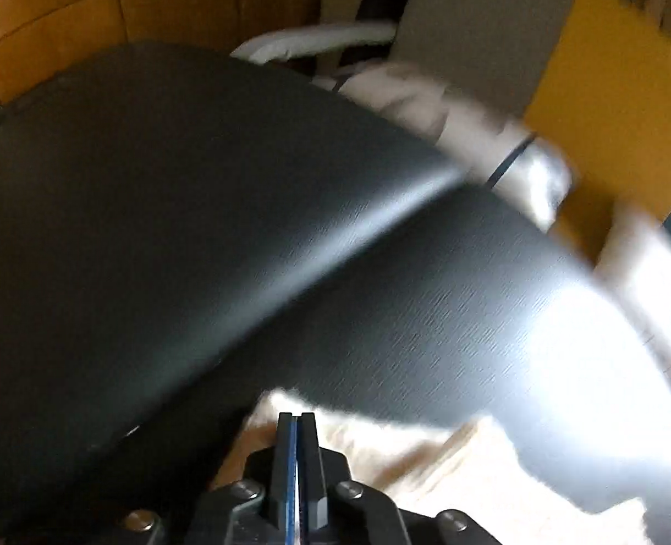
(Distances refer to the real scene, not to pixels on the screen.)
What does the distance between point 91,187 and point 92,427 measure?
196 millimetres

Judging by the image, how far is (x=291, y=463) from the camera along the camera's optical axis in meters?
0.087

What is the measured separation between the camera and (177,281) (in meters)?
0.174

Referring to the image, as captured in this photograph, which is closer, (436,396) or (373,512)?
(373,512)

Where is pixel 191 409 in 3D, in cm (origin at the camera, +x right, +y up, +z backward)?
(-6.5, -6.2, -13.5)

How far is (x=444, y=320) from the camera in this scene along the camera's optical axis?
0.594ft

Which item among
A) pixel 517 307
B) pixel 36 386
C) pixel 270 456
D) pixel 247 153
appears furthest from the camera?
pixel 247 153

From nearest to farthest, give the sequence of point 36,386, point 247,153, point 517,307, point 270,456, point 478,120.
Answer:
point 270,456, point 36,386, point 517,307, point 247,153, point 478,120

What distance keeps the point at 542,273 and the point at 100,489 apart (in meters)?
0.302

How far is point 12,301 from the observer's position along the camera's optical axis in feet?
0.495

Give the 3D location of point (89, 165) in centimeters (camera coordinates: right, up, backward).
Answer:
(-21.5, 10.9, -23.7)

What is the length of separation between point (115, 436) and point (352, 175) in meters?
0.225

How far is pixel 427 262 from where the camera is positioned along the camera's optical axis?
20.4cm

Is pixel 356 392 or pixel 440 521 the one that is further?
pixel 356 392

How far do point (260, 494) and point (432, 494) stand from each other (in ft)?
0.267

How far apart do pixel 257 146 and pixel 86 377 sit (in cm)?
20.9

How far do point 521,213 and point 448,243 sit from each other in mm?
95

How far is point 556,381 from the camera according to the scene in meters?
0.168

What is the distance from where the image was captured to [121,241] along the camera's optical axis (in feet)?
0.615

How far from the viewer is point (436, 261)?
206 mm

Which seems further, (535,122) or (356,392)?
(535,122)

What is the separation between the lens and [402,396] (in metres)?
0.152

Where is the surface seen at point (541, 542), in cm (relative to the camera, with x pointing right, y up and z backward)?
(11.2, -12.6, -10.5)
